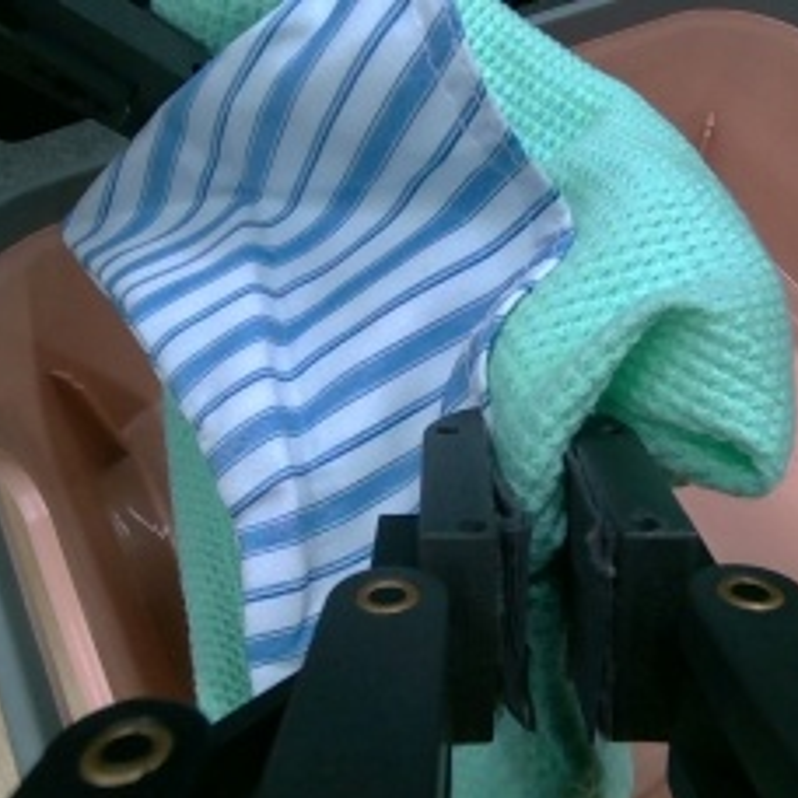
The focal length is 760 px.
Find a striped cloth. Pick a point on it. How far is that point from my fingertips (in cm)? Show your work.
Where the fingertips would meet: at (520, 463), depth ≈ 11.2 cm
Striped cloth: at (316, 236), depth ≈ 12.3 cm
Forward = object depth − fingertip depth = 12.3 − 11.2 = 1.1 cm
Right of the fingertips ≈ -3.2 cm
Down from the fingertips ≈ -3.6 cm
Straight-line distance = √(forward² + right² + down²) = √(1.1² + (-3.2)² + (-3.6)²) = 4.9 cm
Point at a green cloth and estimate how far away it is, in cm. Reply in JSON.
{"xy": [645, 341], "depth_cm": 9.5}
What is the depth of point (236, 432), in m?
0.108
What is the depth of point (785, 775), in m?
0.052
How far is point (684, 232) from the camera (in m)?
0.094
